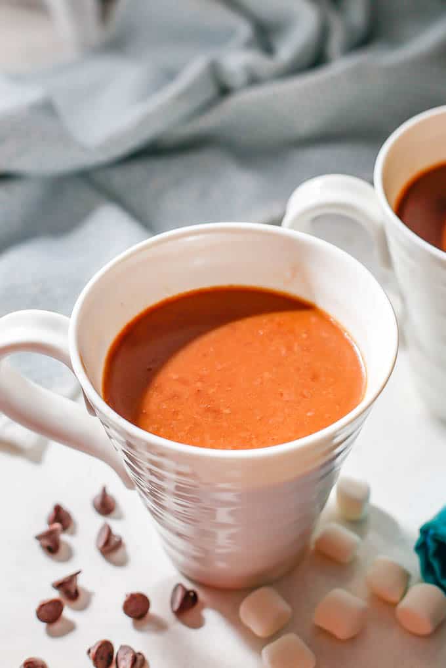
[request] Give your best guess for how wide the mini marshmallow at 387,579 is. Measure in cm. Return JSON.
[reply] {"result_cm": 1.2}
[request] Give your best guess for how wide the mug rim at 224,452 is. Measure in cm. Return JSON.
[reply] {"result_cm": 8.4}
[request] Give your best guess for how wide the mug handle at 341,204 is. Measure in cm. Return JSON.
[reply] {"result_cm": 3.0}
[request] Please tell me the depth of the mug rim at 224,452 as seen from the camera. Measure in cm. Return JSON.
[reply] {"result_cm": 33.7}
